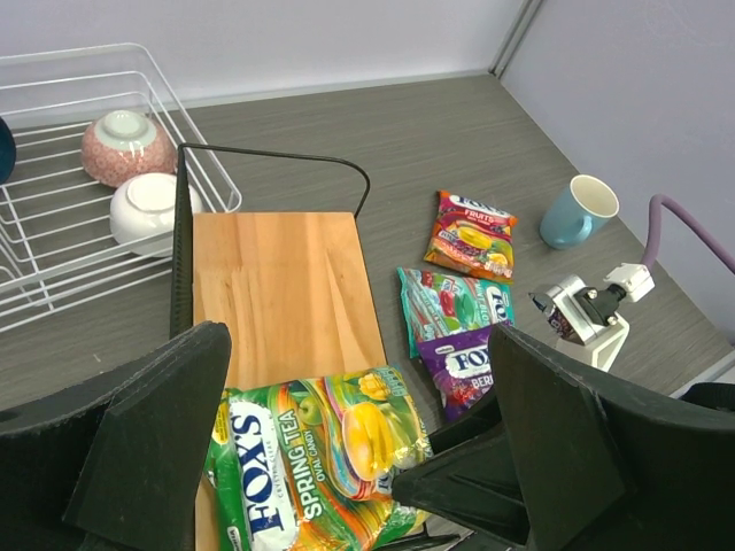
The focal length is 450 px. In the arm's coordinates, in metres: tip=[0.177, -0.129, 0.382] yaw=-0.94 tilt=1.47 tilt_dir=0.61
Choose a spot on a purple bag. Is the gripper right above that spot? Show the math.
Purple bag: at (455, 358)
Going straight down, the gripper lands at: (298, 452)
Offset right in the image ≈ 0.190 m
Offset up in the image ≈ 0.148 m
Image right, in the arm's axes = (cos(yaw), sin(yaw)) = (cos(-0.94), sin(-0.94)) = (0.590, -0.808)
Image up, in the arm's axes = (-sin(yaw), cos(yaw)) = (0.808, 0.590)
Move = offset right × image right + offset up × image up = 0.190 × (0.590, -0.808) + 0.148 × (0.808, 0.590) = (0.232, -0.066) m
Target = tip + move = (0.177, -0.129) + (0.232, -0.066) = (0.409, -0.195) m
Length of the move = √(0.232² + (-0.066)²) = 0.241 m
Lined up (within 0.02 m)? 0.241 ≥ 0.02, so no
